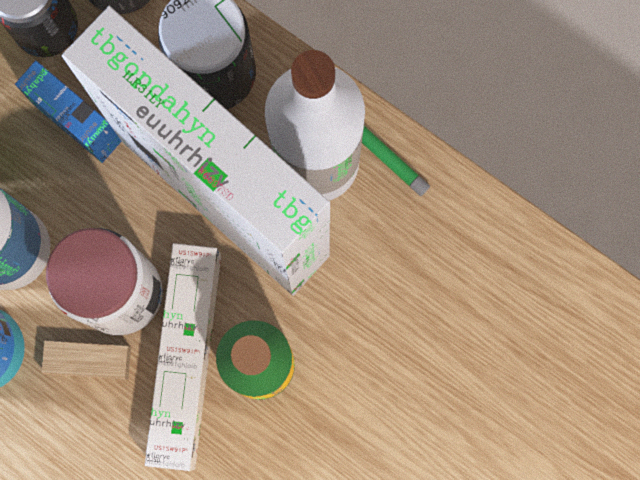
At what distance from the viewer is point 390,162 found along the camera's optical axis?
1197 millimetres

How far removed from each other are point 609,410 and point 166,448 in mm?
384

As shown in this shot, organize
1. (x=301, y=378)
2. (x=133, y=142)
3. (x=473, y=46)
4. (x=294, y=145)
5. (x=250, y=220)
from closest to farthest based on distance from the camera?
(x=250, y=220)
(x=294, y=145)
(x=133, y=142)
(x=301, y=378)
(x=473, y=46)

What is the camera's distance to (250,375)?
1056 mm

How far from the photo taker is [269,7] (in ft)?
6.372

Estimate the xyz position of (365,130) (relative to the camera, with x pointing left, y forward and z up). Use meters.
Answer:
(-0.040, 1.201, 0.097)

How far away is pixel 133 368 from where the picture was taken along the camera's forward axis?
3.887ft

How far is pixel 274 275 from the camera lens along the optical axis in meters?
1.150

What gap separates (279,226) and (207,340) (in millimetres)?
270

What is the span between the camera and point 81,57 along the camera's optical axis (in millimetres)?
931

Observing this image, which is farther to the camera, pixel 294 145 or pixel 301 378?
pixel 301 378

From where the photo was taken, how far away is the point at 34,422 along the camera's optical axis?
3.867ft

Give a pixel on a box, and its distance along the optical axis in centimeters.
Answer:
[183,357], 113.9 centimeters

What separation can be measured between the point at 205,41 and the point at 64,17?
0.515 ft

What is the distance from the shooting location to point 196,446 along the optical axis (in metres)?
1.160

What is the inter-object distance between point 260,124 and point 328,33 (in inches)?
29.49

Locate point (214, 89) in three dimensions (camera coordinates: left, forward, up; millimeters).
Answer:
(89, 1136, 126)

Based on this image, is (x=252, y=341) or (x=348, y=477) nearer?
(x=252, y=341)
